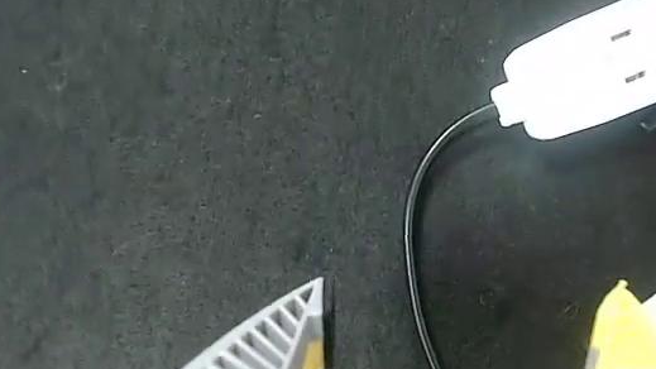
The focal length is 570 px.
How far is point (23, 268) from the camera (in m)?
0.173
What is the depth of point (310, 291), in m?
0.122
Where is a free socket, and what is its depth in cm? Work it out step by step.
Position in the image: (607, 57)
Edges: (577, 18), (618, 117)
Span in the image = √((618 − 577)² + (117 − 18)²) = 107 px
Physical span ≈ 2.9 cm
Distance from the camera = focal length × physical span / span in the image = 570 × 2.9 / 107 = 15.4 cm
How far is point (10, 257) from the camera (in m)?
0.173
